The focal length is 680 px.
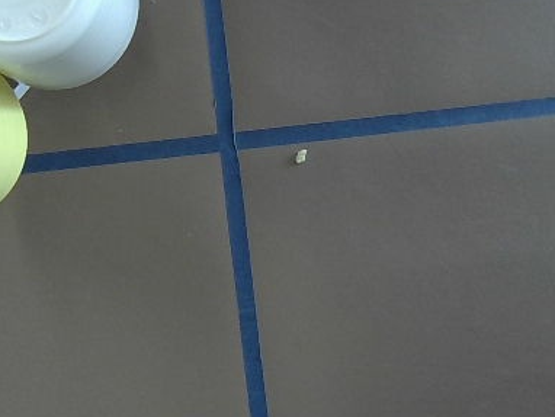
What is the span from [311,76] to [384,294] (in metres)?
0.126

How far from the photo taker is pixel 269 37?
14.38 inches

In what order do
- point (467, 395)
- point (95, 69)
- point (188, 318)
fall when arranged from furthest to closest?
point (467, 395) → point (188, 318) → point (95, 69)

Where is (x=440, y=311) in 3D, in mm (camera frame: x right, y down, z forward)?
(91, 58, 383)

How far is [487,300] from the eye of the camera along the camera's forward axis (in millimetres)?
387

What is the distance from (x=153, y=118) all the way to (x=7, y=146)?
114 mm

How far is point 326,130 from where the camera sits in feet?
1.219

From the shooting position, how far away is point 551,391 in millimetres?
394

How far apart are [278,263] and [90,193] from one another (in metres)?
0.108

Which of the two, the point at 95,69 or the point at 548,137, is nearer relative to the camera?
the point at 95,69

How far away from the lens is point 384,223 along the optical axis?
1.238 ft

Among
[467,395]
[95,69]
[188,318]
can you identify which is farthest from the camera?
[467,395]

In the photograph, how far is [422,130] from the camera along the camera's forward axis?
0.379m

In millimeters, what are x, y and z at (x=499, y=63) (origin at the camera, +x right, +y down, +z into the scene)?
(122, -80, 384)

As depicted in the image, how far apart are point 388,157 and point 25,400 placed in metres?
0.236

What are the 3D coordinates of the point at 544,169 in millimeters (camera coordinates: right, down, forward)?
(148, -22, 389)

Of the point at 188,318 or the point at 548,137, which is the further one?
the point at 548,137

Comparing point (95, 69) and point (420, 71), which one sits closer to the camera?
point (95, 69)

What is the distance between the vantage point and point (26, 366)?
1.154ft

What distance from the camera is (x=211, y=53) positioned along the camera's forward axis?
0.361 meters

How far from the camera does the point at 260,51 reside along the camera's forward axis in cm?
36.5

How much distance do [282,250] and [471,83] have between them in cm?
13.9

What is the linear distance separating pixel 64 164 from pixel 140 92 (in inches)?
2.19
